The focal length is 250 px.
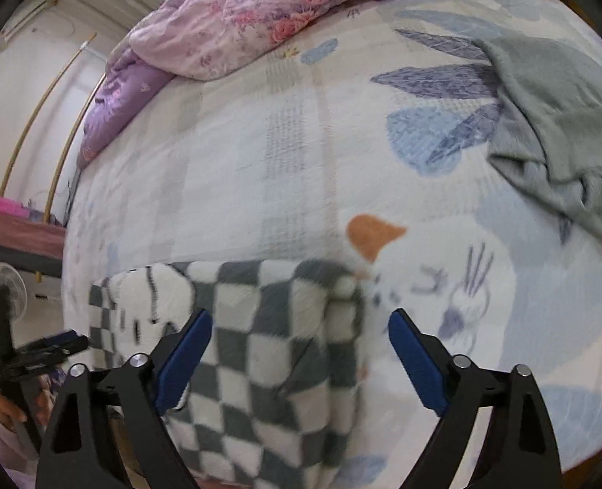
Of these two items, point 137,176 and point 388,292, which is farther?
point 137,176

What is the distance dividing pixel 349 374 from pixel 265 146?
29.3 cm

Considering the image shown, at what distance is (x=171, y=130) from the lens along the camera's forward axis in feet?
1.558

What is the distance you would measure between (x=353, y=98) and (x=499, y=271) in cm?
27.2

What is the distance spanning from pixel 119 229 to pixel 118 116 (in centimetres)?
42.5

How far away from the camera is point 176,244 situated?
14.21 inches

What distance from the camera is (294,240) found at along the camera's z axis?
10.51 inches

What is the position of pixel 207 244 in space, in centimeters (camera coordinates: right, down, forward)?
(-13.0, 0.0, 32.5)

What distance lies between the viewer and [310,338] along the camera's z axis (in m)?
0.183

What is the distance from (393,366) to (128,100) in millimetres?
914

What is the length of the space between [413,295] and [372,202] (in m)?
0.100

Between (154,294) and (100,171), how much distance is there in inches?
31.58

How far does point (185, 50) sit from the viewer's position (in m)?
0.379

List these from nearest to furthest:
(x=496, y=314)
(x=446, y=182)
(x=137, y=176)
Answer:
(x=496, y=314), (x=446, y=182), (x=137, y=176)

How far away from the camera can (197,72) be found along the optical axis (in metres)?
0.389

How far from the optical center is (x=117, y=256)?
46.1 centimetres

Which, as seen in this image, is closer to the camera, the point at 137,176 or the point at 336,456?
the point at 336,456

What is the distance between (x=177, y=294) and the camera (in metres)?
0.258

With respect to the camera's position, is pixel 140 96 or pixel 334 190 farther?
pixel 140 96

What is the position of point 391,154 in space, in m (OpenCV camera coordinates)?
(0.099, -0.099, 0.245)

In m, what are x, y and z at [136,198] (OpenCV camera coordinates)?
(-0.382, -0.110, 0.476)

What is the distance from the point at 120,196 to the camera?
21.14 inches

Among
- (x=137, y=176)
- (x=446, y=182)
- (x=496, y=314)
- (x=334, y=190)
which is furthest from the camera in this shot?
(x=137, y=176)
